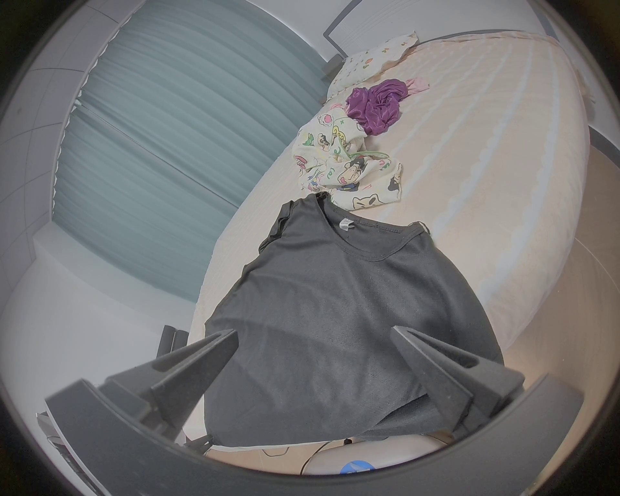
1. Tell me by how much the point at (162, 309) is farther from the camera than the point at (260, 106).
about 498 millimeters
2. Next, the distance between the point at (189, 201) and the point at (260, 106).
about 1160 millimeters
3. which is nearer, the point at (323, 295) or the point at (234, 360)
the point at (323, 295)
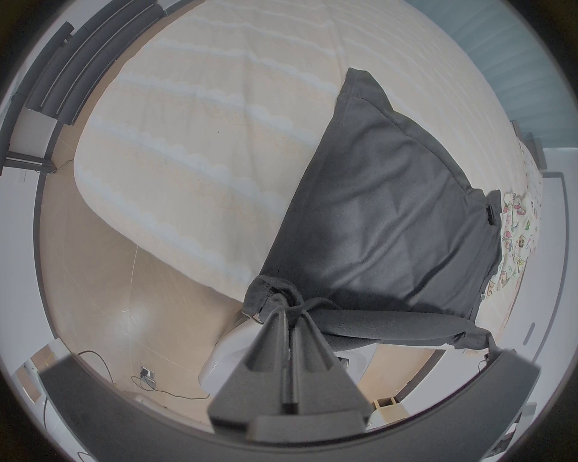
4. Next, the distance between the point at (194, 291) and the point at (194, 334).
about 241 millimeters
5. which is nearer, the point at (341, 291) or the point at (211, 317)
the point at (341, 291)
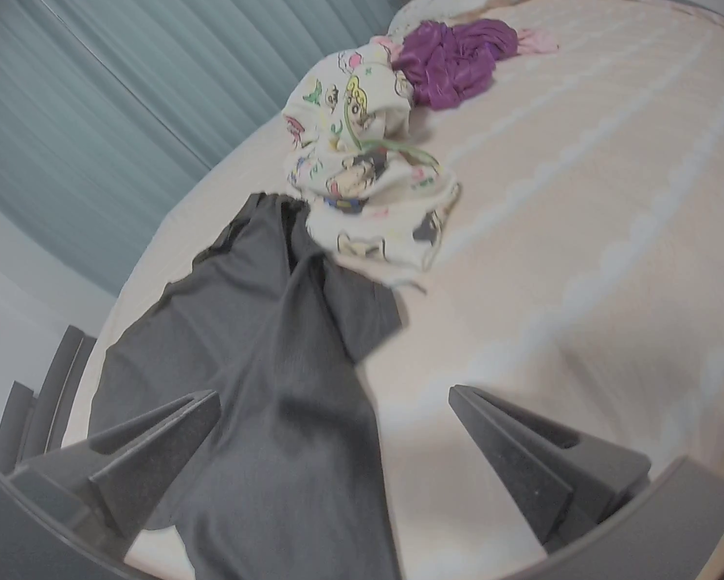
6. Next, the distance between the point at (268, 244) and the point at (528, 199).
about 236 millimeters
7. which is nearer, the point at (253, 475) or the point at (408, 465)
the point at (408, 465)
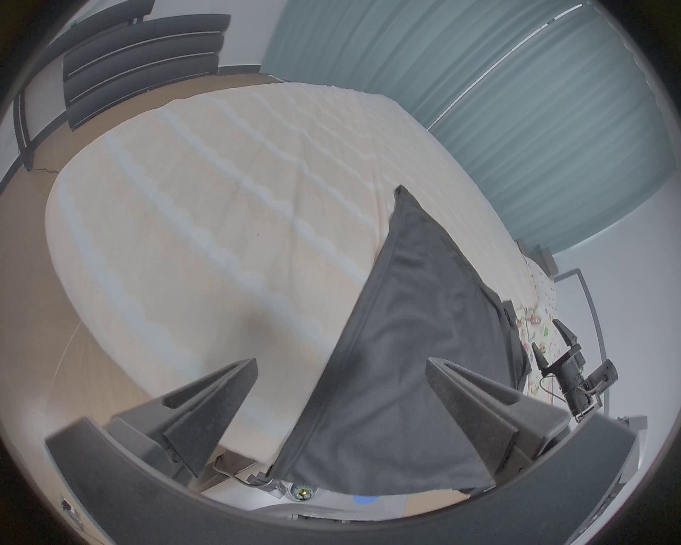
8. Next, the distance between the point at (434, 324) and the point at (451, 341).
about 46 millimeters
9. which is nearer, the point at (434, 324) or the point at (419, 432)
the point at (419, 432)
